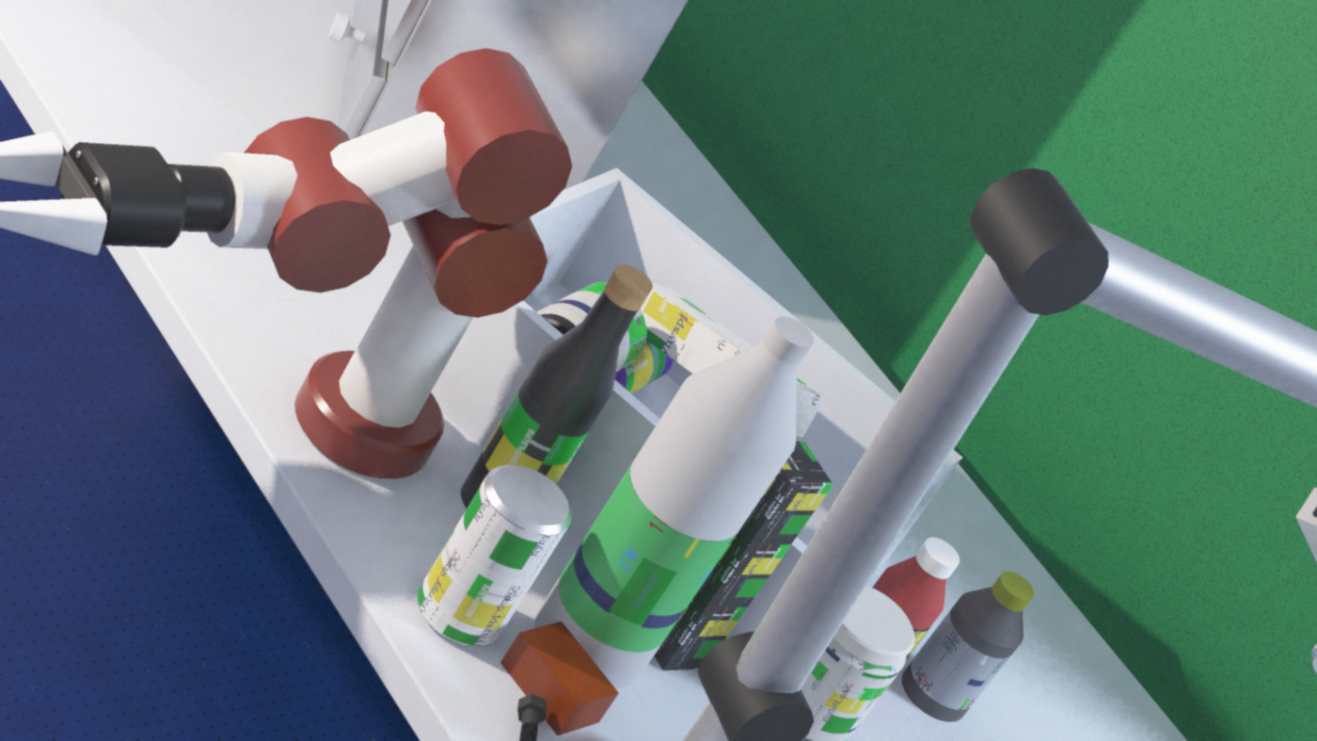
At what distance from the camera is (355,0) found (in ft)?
8.05

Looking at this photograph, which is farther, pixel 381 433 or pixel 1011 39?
pixel 1011 39

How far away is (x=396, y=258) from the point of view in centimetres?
216.1

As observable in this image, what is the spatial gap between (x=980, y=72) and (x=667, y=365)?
1.510ft

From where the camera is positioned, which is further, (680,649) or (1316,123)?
(1316,123)

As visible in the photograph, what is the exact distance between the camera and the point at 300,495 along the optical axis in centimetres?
187.3

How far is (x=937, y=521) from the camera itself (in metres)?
2.25

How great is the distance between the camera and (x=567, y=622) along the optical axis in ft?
6.07

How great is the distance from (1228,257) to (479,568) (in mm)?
777

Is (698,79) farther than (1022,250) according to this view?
Yes

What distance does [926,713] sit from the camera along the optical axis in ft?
6.66

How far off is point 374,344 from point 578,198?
30.1 cm

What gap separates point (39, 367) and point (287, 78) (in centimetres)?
100.6

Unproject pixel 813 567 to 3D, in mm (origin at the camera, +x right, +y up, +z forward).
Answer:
(98, -125, 1653)

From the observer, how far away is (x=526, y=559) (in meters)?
1.78

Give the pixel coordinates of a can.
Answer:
(494, 555)

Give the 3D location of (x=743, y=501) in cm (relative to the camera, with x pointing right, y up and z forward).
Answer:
(5.8, -8.9, 177.6)

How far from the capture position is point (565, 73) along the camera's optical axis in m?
2.14
